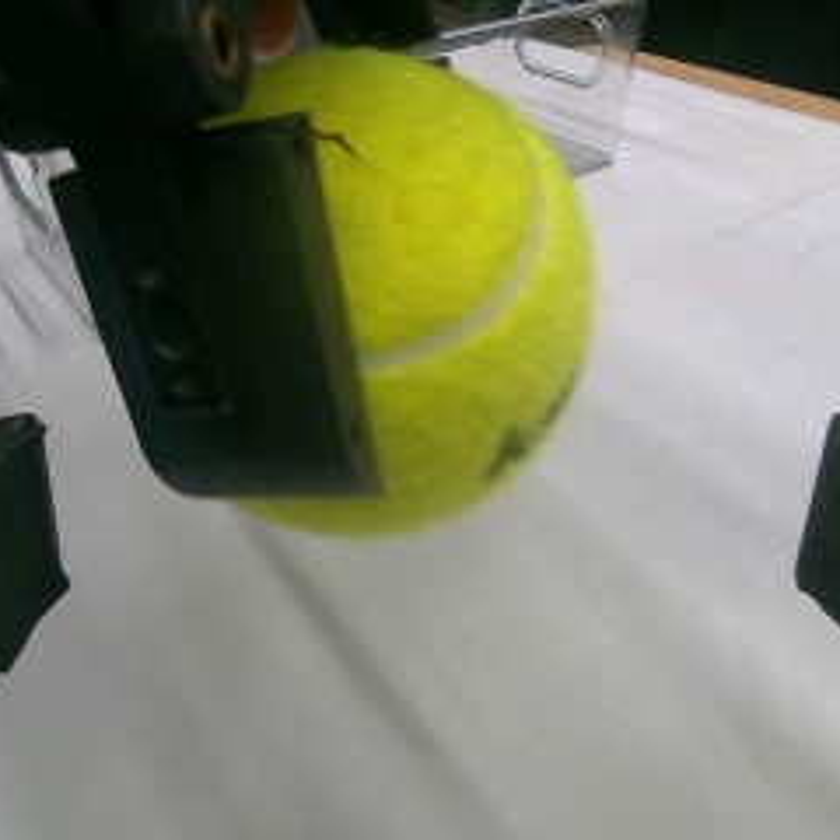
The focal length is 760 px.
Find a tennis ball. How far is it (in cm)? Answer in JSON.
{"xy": [449, 194], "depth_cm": 8.3}
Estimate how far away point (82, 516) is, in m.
0.188
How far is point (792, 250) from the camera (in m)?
0.283
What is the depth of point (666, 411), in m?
0.214
